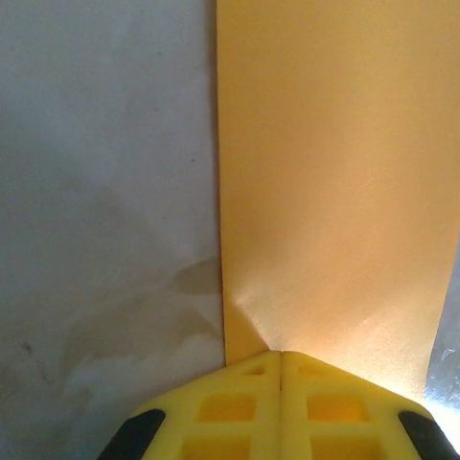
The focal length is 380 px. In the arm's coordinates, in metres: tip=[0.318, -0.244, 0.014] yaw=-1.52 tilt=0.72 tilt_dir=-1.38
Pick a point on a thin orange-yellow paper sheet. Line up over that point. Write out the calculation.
Thin orange-yellow paper sheet: pixel (351, 101)
Spot straight below the gripper: (276, 367)
Error right in the image ≈ 0.018 m
Error up in the image ≈ 0.063 m
Image right, in the arm's axes = (cos(yaw), sin(yaw)) = (cos(-1.52), sin(-1.52)) = (0.051, -0.999)
Image up, in the arm's axes = (-sin(yaw), cos(yaw)) = (0.999, 0.051)
Move = error right × image right + error up × image up = 0.018 × (0.051, -0.999) + 0.063 × (0.999, 0.051) = (0.064, -0.015) m
New position = tip + move = (0.318, -0.244) + (0.064, -0.015) = (0.382, -0.259) m
Distance to move = √(0.064² + (-0.015)²) = 0.066 m
Lined up already (within 0.02 m)? 0.066 ≥ 0.02, so no
